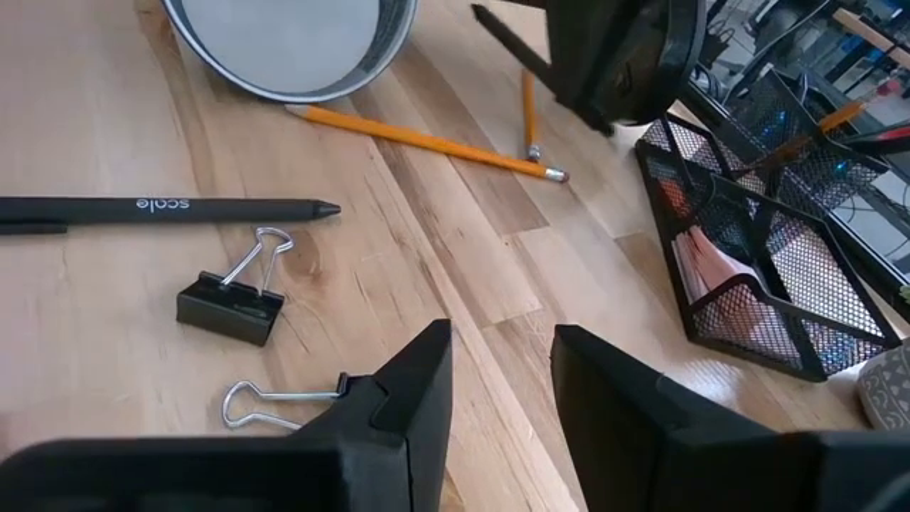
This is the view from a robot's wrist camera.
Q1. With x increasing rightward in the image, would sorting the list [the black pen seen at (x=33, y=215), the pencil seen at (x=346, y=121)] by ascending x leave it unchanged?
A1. yes

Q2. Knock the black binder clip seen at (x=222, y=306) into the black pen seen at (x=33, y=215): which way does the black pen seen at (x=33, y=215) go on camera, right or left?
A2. left

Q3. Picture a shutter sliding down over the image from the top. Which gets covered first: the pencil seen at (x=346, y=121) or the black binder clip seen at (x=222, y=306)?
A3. the pencil

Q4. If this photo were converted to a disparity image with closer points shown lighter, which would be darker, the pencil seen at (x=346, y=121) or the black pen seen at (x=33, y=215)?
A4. the pencil

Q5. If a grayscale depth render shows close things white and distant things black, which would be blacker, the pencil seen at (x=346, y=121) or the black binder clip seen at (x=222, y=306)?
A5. the pencil

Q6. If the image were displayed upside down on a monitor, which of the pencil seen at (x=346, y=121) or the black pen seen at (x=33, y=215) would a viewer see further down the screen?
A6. the pencil

